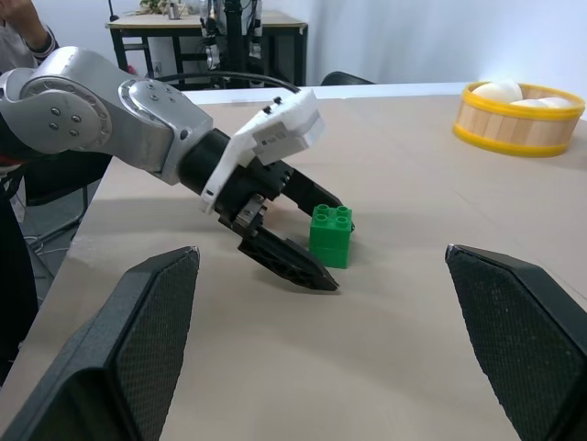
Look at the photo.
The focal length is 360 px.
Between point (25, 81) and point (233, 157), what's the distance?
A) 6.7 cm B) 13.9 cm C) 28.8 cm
B
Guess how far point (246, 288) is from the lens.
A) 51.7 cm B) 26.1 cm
B
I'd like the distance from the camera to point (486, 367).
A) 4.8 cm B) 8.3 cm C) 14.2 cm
B
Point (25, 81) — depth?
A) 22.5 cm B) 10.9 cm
A
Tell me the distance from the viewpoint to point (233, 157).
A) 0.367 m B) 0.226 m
B
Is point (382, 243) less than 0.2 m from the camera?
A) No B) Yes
A
